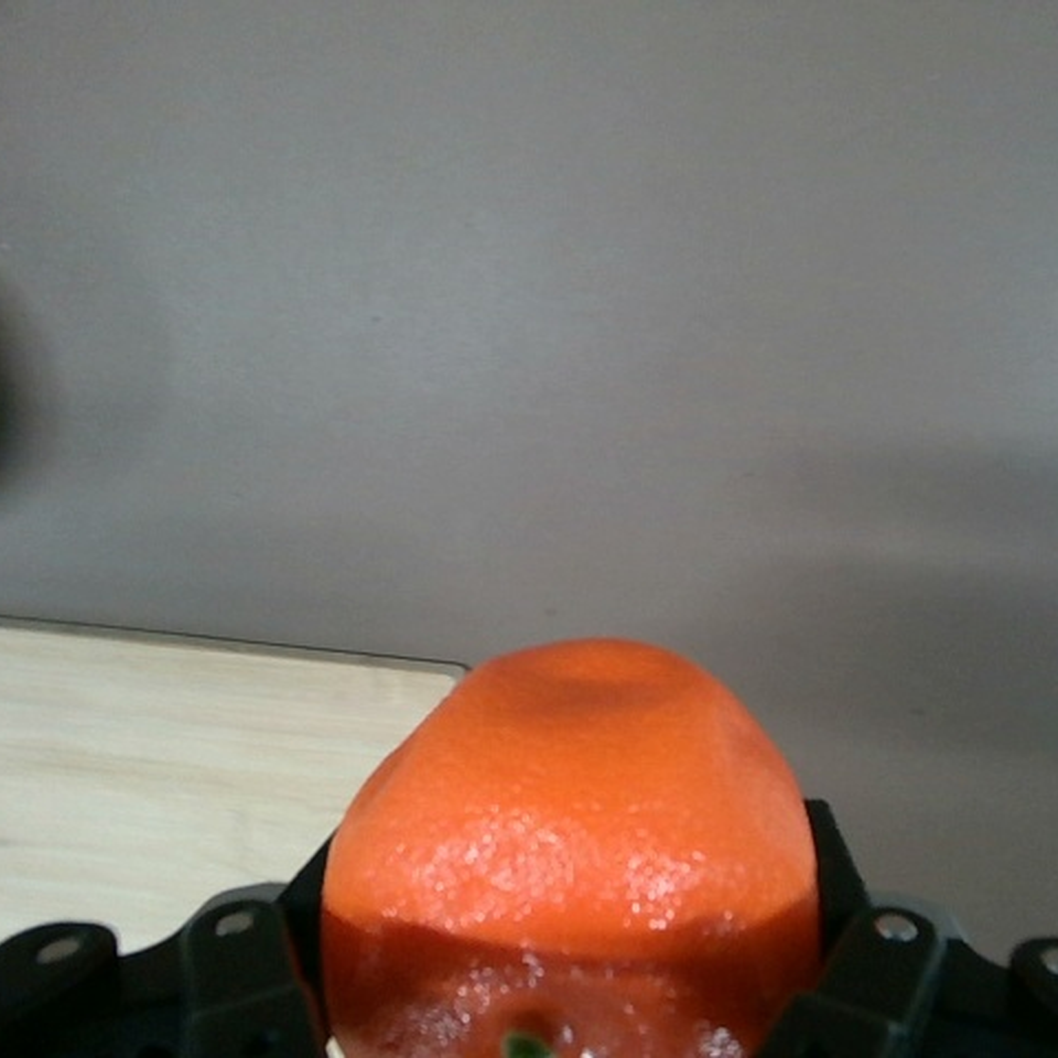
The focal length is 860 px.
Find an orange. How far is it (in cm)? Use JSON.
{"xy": [576, 871], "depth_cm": 10.6}
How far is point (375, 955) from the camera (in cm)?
10.8
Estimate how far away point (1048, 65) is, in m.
0.33
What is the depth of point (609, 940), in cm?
10.4
